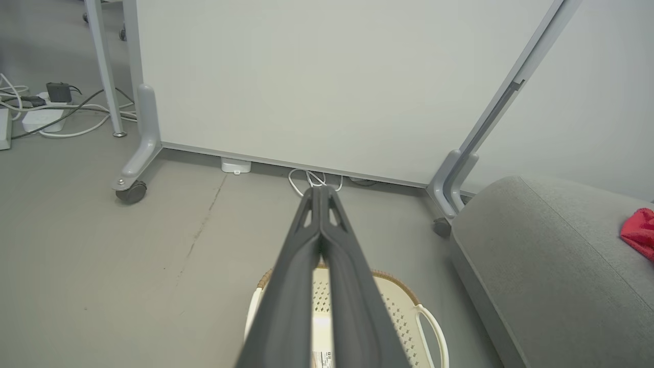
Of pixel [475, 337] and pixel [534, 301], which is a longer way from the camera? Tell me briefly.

Probably pixel [475, 337].

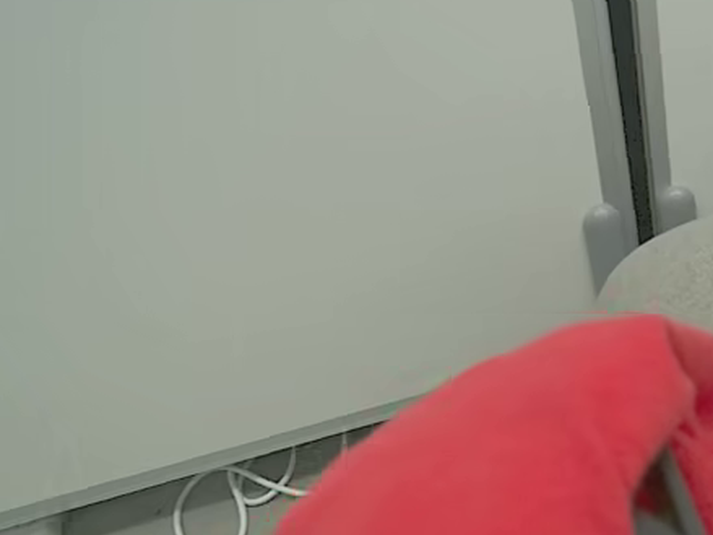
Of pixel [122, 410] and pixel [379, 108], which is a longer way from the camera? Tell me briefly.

Probably pixel [122, 410].

